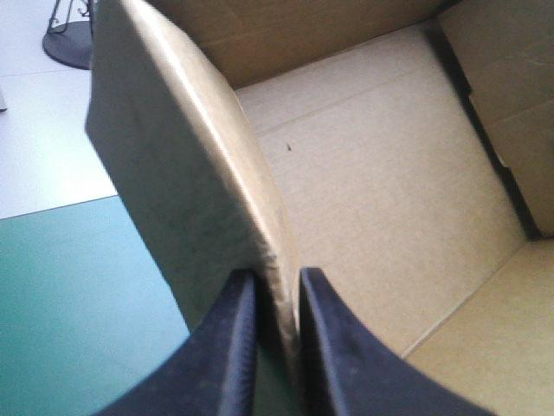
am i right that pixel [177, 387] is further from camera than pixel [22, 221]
no

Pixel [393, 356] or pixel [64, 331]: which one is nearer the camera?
pixel [393, 356]

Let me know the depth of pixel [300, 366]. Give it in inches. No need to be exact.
4

